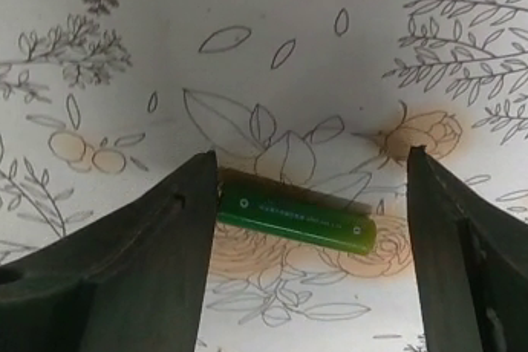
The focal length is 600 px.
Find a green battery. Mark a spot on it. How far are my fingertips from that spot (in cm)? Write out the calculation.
Where the fingertips would meet: pixel (311, 165), depth ~ 14.9 cm
Green battery: pixel (260, 204), depth ~ 15.5 cm
Forward = object depth - fingertip depth = 15.5 - 14.9 = 0.6 cm
Right of the fingertips ~ -1.3 cm
Down from the fingertips ~ 1.1 cm
Total distance = sqrt(forward**2 + right**2 + down**2) = sqrt(0.6**2 + (-1.3)**2 + 1.1**2) = 1.8 cm
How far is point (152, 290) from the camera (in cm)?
8.9
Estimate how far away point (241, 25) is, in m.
0.132
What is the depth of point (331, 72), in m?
0.140
